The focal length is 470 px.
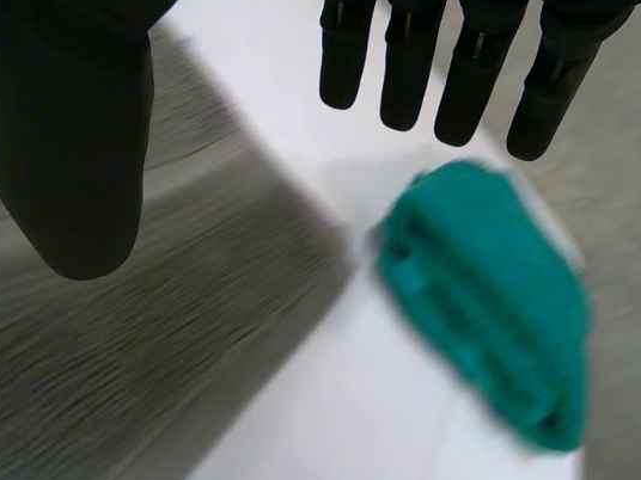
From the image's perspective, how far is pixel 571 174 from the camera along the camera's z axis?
604mm

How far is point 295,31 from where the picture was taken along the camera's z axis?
15.93 inches

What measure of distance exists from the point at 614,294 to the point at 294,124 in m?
0.552

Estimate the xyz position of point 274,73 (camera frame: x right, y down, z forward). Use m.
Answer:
(-0.033, -0.121, 0.345)

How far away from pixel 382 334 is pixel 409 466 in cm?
7.1

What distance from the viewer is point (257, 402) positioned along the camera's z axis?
200 millimetres

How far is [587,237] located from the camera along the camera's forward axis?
2.056 feet

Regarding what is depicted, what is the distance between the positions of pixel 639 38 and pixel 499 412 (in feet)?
1.517

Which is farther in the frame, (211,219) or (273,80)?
(273,80)

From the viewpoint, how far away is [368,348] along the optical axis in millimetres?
259

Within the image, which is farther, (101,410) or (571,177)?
(571,177)

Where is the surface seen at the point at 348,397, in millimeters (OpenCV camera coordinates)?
(14, 79, 233)

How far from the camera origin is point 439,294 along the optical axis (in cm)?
27.4

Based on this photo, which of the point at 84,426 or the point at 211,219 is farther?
the point at 211,219

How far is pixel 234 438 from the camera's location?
18.6 cm

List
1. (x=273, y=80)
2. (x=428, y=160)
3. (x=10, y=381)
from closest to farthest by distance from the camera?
(x=10, y=381)
(x=273, y=80)
(x=428, y=160)

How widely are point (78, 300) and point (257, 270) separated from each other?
8.6 cm

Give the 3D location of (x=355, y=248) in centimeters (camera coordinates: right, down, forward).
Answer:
(2.2, 0.6, 29.9)

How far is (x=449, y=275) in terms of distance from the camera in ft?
0.900

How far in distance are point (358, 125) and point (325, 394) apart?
0.772 feet

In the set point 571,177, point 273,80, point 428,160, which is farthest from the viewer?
point 571,177

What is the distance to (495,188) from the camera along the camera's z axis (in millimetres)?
376

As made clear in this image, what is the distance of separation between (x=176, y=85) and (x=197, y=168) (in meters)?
0.059
